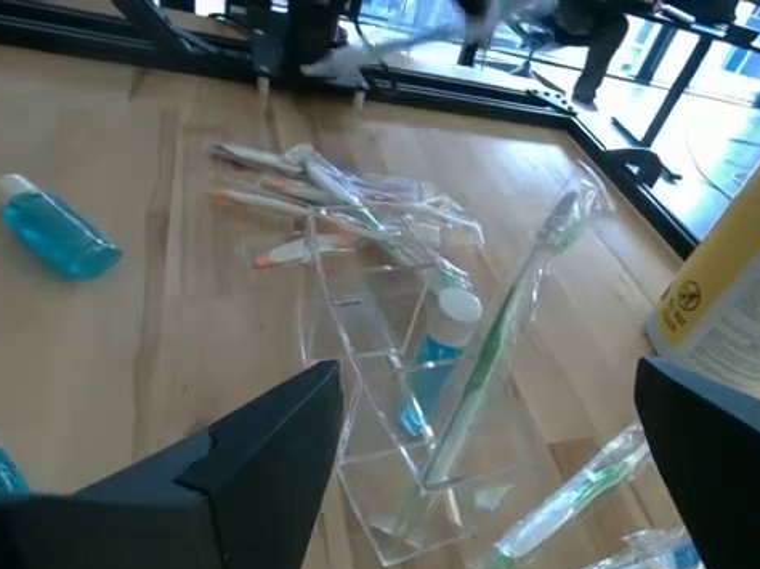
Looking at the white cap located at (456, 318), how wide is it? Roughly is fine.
21 millimeters

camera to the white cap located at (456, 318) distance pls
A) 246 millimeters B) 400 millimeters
A

